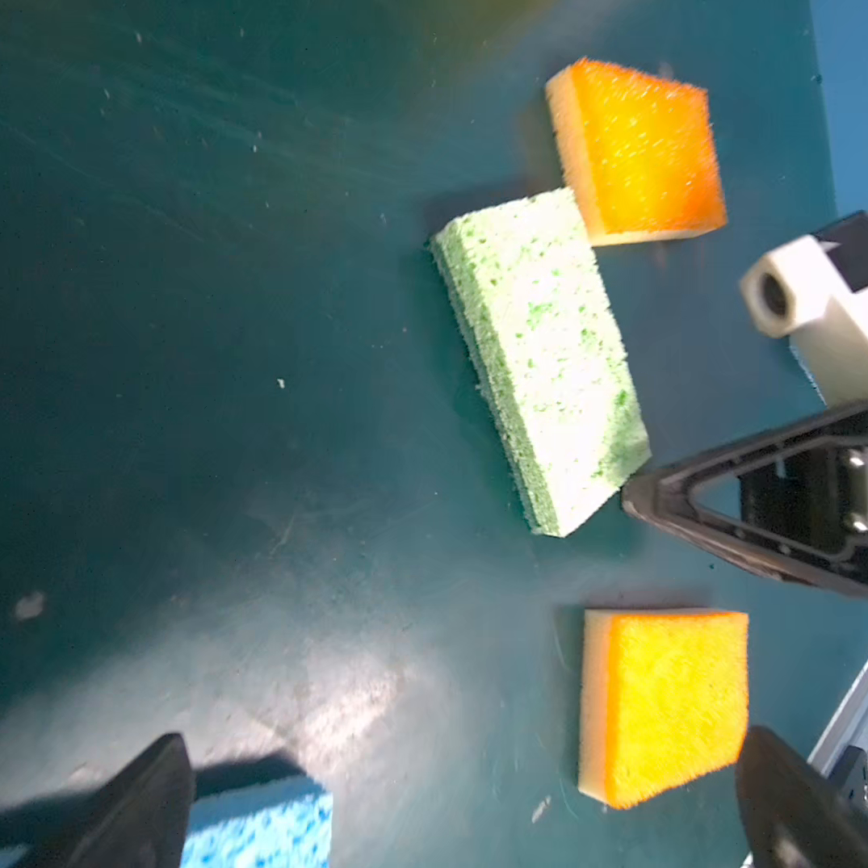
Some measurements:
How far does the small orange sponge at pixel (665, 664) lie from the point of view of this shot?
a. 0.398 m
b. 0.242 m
b
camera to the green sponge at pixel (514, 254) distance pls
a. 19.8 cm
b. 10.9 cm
a
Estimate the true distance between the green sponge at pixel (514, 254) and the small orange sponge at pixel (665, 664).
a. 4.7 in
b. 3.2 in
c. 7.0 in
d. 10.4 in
c
